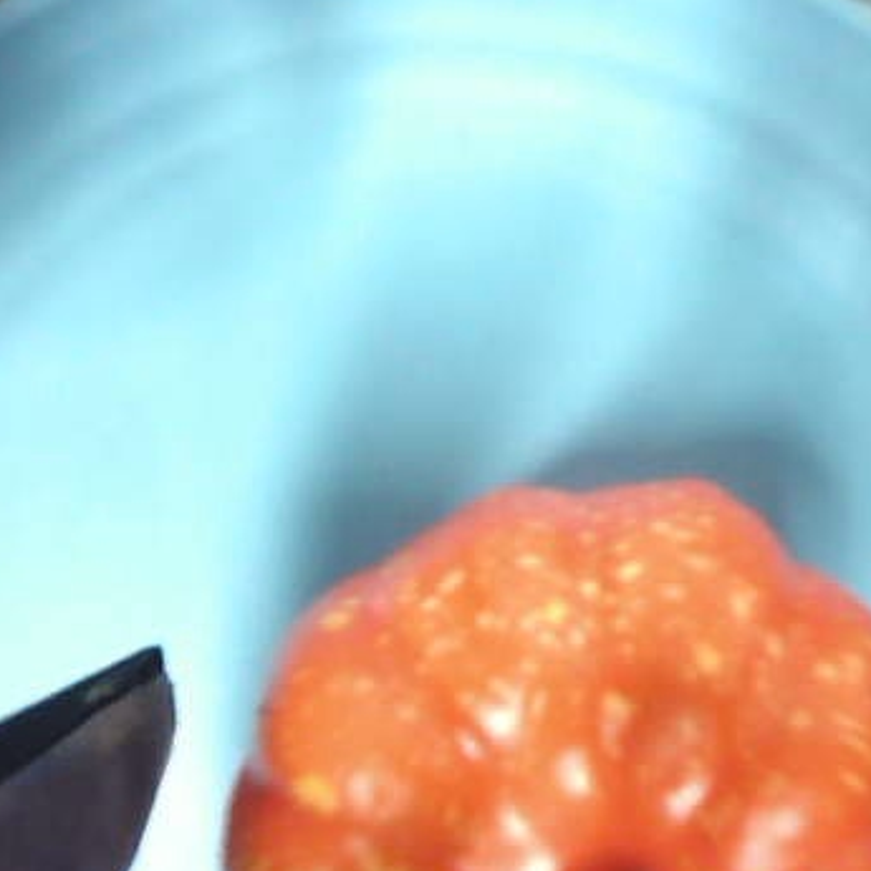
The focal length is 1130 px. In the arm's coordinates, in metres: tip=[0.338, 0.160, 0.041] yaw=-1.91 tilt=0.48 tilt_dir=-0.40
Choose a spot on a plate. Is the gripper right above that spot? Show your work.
Plate: pixel (329, 215)
Spot straight below the gripper: (575, 678)
Offset right in the picture ~ -0.035 m
Offset up in the picture ~ 0.063 m
Picture right, in the arm's axes = (cos(yaw), sin(yaw)) = (cos(-1.91), sin(-1.91)) = (-0.333, -0.943)
Picture up, in the arm's axes = (-sin(yaw), cos(yaw)) = (0.943, -0.333)
Move = offset right * picture right + offset up * picture up = -0.035 * (-0.333, -0.943) + 0.063 * (0.943, -0.333) = (0.071, 0.012) m
Target = tip + move = (0.338, 0.160) + (0.071, 0.012) = (0.409, 0.172) m
Distance to move = sqrt(0.071**2 + 0.012**2) = 0.072 m
Lined up (within 0.02 m)? 0.072 >= 0.02, so no
